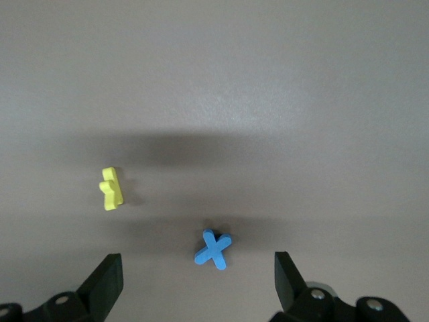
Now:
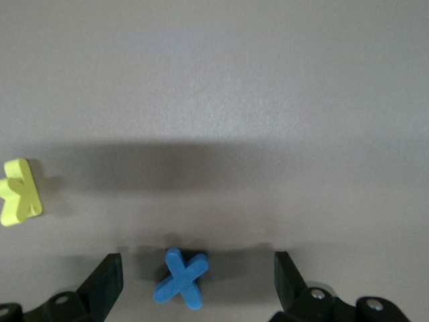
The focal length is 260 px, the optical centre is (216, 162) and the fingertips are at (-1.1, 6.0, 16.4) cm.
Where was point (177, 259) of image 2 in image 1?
[211, 236]
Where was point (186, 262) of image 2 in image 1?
[216, 238]
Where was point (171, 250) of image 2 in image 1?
[206, 230]
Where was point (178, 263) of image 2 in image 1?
[211, 239]
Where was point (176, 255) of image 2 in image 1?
[210, 233]
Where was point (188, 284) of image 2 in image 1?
[217, 253]
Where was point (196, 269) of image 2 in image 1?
[223, 243]
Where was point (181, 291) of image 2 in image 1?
[213, 257]
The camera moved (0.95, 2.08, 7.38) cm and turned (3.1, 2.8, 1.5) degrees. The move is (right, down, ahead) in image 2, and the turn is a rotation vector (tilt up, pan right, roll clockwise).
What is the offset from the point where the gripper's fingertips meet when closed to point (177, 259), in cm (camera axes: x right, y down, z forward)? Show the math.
Match in image 1: (211, 236)
Lens distortion: small
Without the rotation = (211, 236) rotated by (-3.1, -2.8, -1.5) degrees = (200, 252)
Shift in x = 200 - 177 = 23 px
Pixels from centre = 200 - 216 = -16 px
Depth = (focal length * move right - pixels from centre * move ahead) / shift = (260 * 0.95 - (-16) * 7.38) / 23 = (247 - (-118.08)) / 23 = 365.08 / 23 = 15.9 cm
Right of the camera = (x - centre x) * depth / focal length = (177 - 216) * 15.9 / 260 = -2.4 cm
Down from the camera = (y - centre y) * depth / focal length = (259 - 162) * 15.9 / 260 = 5.9 cm
From the fingertips = (right, down, depth) - fingertips = (-2.4, 5.9, 15.9) - (-1.1, 6.0, 16.4) = (-1.3, -0.1, -0.5) cm
Between the fingers? yes
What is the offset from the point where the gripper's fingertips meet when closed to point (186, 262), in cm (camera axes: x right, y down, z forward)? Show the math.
Match in image 1: (216, 238)
Lens distortion: small, but there's too little parallax to triangulate reliably
Depth: about 15.8 cm
Right of the camera = (x - centre x) * depth / focal length = (186 - 216) * 15.8 / 260 = -1.8 cm
Down from the camera = (y - centre y) * depth / focal length = (262 - 162) * 15.8 / 260 = 6.1 cm
From the fingertips = (right, down, depth) - fingertips = (-1.8, 6.1, 15.8) - (-1.1, 6.0, 16.4) = (-0.7, 0.1, -0.6) cm
Between the fingers? yes
